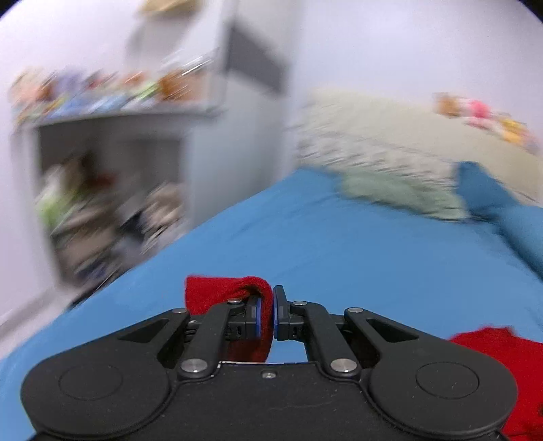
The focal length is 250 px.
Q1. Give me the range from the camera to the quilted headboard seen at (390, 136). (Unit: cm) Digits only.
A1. 125.9

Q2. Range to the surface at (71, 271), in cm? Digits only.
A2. 63.8

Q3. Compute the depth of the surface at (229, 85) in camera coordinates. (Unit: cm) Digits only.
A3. 80.2

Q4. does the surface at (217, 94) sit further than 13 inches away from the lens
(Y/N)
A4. Y

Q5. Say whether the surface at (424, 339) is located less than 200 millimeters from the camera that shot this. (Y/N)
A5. Y

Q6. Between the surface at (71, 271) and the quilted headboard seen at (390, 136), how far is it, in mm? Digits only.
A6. 1654

